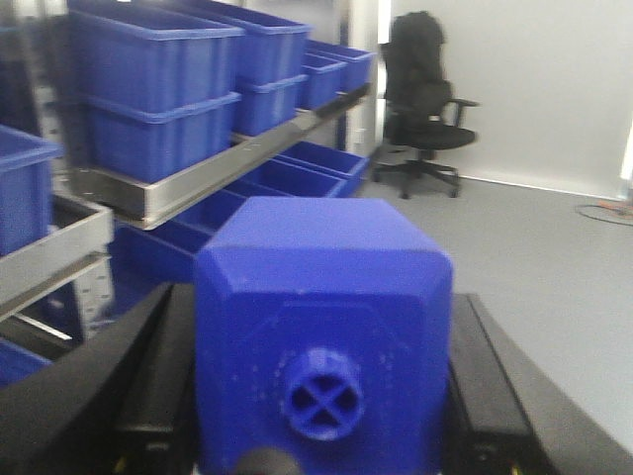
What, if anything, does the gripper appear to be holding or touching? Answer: A blue object with rounded corners
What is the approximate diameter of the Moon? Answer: About 3,475 kilometres
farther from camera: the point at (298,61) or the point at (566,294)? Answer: I think the point at (566,294).
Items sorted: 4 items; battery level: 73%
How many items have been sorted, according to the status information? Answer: 4 items
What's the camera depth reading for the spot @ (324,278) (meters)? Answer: About 0.08 meters from the camera.
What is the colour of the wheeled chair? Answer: Black
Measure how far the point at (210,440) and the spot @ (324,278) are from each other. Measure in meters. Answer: Approximately 0.03 meters.
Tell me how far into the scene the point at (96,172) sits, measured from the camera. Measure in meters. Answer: Estimated at 1.00 meters.
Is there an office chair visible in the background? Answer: Yes, an office chair is visible in the background.
